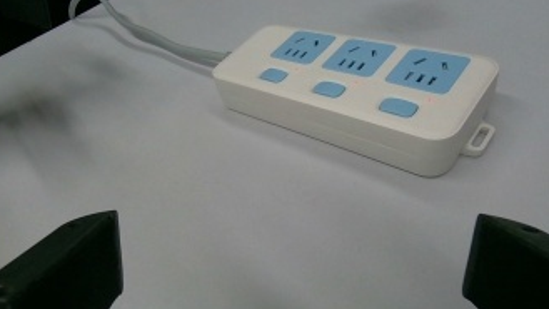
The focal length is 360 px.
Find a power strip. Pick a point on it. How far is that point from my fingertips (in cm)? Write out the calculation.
Where the fingertips would meet: at (283, 216), depth ~ 11.2 cm
Power strip: at (359, 89), depth ~ 20.3 cm
Forward = object depth - fingertip depth = 20.3 - 11.2 = 9.1 cm
Right of the fingertips ~ 5.0 cm
Down from the fingertips ~ -6.6 cm
Straight-line distance = sqrt(forward**2 + right**2 + down**2) = sqrt(9.1**2 + 5.0**2 + (-6.6)**2) = 12.3 cm
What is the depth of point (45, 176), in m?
0.280
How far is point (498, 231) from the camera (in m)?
0.081
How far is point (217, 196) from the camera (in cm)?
22.0
